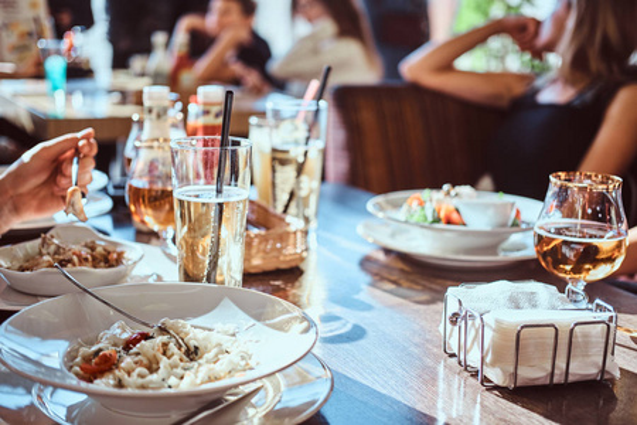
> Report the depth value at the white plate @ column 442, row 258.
about 54.5 inches
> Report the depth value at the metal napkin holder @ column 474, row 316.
about 41.8 inches
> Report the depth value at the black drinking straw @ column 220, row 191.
about 45.3 inches
